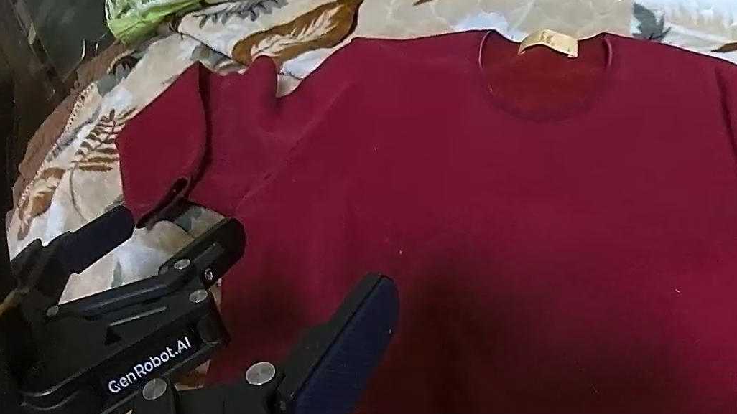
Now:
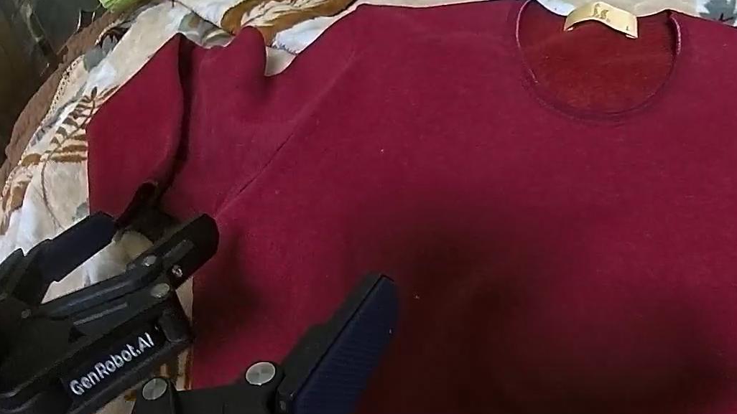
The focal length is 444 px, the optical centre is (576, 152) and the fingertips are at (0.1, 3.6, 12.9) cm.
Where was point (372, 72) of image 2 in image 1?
[364, 92]
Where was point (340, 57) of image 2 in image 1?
[338, 80]
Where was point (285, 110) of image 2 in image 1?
[294, 125]
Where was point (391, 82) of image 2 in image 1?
[381, 99]
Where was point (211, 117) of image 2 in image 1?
[231, 130]
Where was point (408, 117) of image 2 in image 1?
[395, 128]
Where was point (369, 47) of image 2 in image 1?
[362, 72]
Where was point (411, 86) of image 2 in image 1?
[396, 101]
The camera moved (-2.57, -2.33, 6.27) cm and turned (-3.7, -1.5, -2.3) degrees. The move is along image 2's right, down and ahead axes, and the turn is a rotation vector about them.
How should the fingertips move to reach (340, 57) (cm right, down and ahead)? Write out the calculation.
In image 1: (338, 80)
Lens distortion: too large to triangulate
Estimated depth ~ 24.5 cm
Right of the camera ~ -14.7 cm
Down from the camera ~ -6.0 cm
Offset = (right, down, depth) - fingertips = (-14.7, -6.0, 24.5) - (0.1, 3.6, 12.9) = (-14.8, -9.6, 11.6) cm
Would the fingertips close on that exact spot? no
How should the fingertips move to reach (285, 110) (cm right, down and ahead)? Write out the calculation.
In image 1: (294, 125)
Lens distortion: too large to triangulate
Estimated depth ~ 21.6 cm
Right of the camera ~ -16.8 cm
Down from the camera ~ -2.4 cm
Offset = (right, down, depth) - fingertips = (-16.8, -2.4, 21.6) - (0.1, 3.6, 12.9) = (-16.9, -6.0, 8.7) cm
Would the fingertips close on that exact spot? no
